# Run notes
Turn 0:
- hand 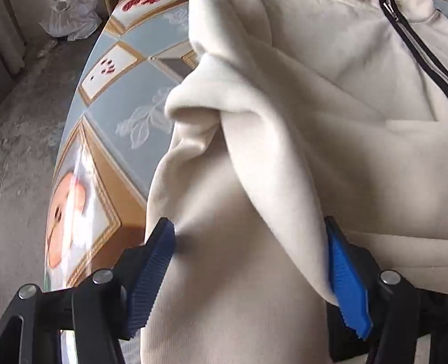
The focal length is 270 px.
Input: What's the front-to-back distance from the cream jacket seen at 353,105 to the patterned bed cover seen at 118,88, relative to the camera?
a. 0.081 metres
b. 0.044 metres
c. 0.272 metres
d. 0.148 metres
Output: b
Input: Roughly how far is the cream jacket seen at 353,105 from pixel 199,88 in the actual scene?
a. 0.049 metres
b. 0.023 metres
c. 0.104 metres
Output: c
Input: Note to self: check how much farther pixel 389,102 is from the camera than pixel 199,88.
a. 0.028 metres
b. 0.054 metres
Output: b
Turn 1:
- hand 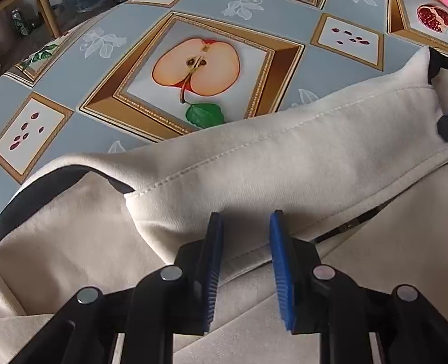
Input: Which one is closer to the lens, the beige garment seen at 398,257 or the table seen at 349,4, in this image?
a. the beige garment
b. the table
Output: a
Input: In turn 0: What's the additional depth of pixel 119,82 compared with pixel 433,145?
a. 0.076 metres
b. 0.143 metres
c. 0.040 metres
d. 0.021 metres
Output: a
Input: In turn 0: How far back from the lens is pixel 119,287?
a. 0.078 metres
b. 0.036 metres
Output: a
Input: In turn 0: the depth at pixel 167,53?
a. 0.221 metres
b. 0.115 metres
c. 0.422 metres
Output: a
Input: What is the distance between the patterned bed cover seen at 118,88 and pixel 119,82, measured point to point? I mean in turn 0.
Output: 0.008 metres.
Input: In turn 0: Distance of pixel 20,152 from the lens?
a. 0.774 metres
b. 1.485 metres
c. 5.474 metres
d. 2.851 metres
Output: a
